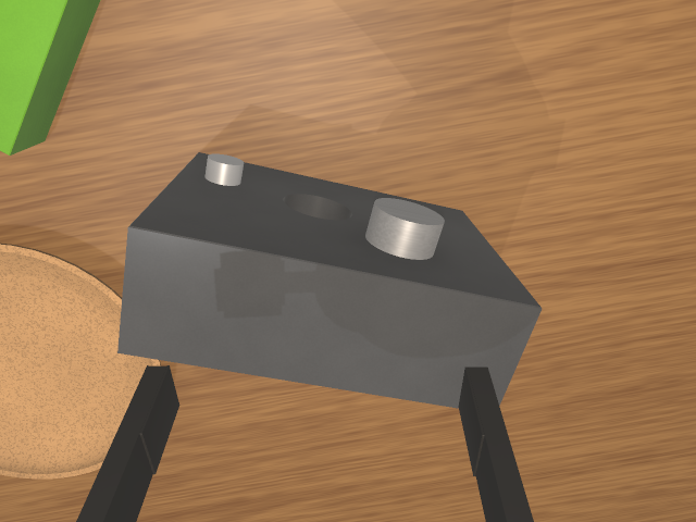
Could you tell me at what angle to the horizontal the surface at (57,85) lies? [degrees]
90°
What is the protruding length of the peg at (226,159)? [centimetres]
1.1cm
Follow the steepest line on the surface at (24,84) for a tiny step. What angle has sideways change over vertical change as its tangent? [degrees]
90°
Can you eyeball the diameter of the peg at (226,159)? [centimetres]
1.8cm
